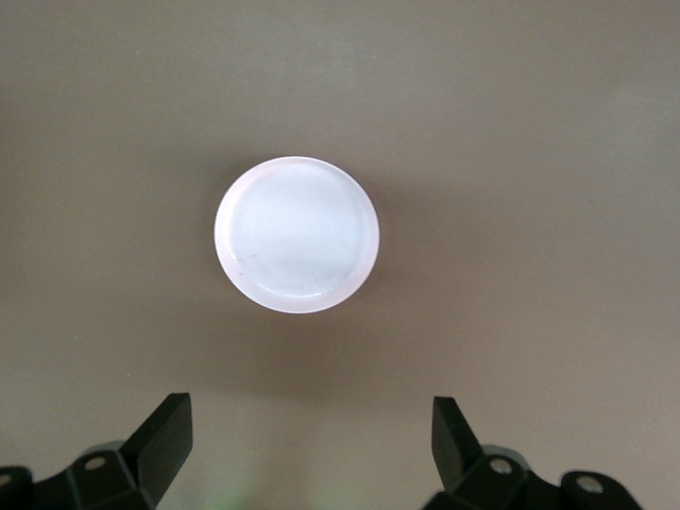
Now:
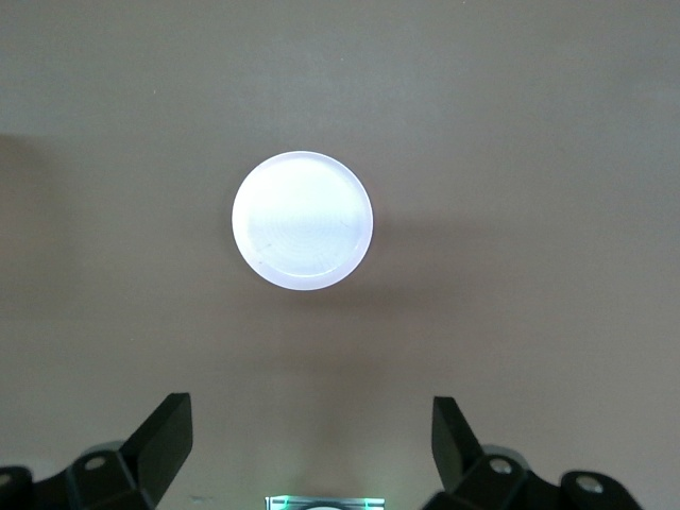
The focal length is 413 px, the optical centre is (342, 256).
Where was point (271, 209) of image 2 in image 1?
[263, 216]
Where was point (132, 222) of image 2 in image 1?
[91, 205]
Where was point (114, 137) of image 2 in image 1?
[79, 99]
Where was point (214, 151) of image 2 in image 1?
[203, 138]
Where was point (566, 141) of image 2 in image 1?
[599, 193]
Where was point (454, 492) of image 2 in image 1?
on the gripper
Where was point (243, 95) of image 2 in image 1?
[249, 77]
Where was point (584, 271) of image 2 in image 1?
[585, 329]
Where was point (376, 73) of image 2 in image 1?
[411, 81]
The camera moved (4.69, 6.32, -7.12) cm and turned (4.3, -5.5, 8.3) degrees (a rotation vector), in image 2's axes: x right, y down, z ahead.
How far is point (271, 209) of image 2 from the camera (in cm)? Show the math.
Match in image 1: (263, 216)
Lens distortion: small
With the camera's turn undone = (263, 216) rotated by (-4.3, 5.5, -8.3) degrees = (301, 256)
Shift in y = 256 − 209 = 47 px
Pixels from centre = 256 − 256 = 0 px
Depth = (focal length × move down − pixels from centre × move ahead) / shift = (413 × 6.32 − 0 × (-7.12)) / 47 = (2610.16 − 0) / 47 = 2610.16 / 47 = 55.5 cm
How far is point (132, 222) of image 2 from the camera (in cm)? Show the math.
Match in image 1: (91, 205)
Lens distortion: small
With the camera's turn undone = (91, 205) rotated by (-4.3, 5.5, -8.3) degrees = (141, 270)
Shift in y = 270 − 222 = 48 px
Pixels from centre = 270 − 256 = 14 px
Depth = (focal length × move down − pixels from centre × move ahead) / shift = (413 × 6.32 − 14 × (-7.12)) / 48 = (2610.16 − (-99.68)) / 48 = 2709.84 / 48 = 56.5 cm
